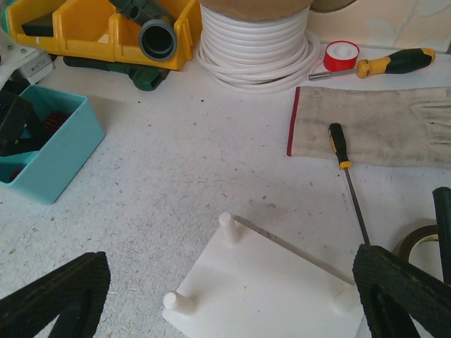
[request] lateral delta fingertips to the thin screwdriver @ (335, 130)
A. left: 134 mm
B. right: 134 mm
[reply] B.
[request] How far to the left or right of where the gripper is pointing is the teal box @ (49, 168)?
A. right: 215 mm
B. left: 215 mm
[reply] B.
